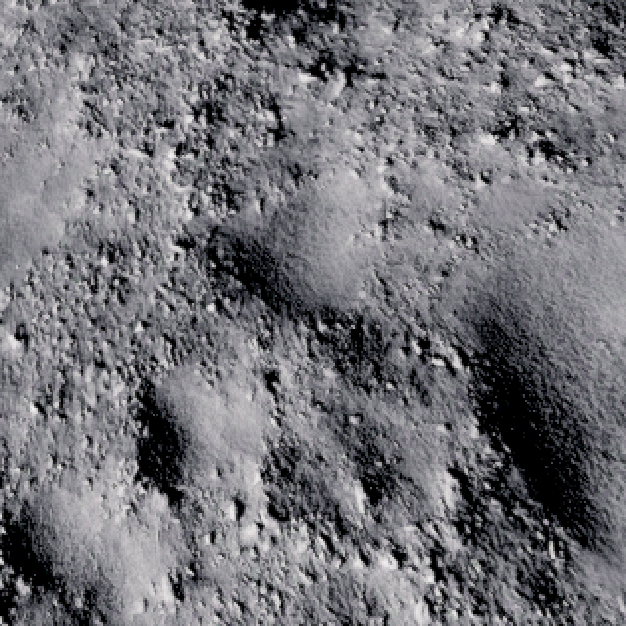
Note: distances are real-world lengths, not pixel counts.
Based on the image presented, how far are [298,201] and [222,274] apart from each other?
64cm

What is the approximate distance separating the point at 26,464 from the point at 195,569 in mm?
1356

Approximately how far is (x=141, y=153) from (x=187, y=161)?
42cm

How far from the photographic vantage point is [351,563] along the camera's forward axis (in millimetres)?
3054

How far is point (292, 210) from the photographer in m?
3.90

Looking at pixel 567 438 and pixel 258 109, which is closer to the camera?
pixel 567 438

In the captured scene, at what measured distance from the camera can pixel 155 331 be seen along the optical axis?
387 centimetres

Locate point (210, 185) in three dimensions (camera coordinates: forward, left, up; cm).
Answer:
(417, 70, 85)

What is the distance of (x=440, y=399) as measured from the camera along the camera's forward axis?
3.22 meters

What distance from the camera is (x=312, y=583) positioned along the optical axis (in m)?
3.07

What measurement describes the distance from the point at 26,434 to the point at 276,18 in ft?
11.0

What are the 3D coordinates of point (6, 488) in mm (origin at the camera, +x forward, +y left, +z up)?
(3761, 1940, -1107)

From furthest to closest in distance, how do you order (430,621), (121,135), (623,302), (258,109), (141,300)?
(121,135) > (258,109) > (141,300) > (623,302) > (430,621)

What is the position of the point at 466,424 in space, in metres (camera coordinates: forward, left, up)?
(3.15, -0.70, -0.53)

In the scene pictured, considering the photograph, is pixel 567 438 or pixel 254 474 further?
pixel 254 474

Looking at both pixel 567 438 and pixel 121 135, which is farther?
pixel 121 135

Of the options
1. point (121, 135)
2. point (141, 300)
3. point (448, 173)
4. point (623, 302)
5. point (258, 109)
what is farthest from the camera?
point (121, 135)

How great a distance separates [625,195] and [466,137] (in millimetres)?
864

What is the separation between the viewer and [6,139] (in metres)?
5.03

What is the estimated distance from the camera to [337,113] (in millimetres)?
4068

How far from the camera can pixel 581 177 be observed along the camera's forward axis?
3444 mm

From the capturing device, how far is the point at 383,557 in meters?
3.03

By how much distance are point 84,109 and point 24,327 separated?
1.86 m
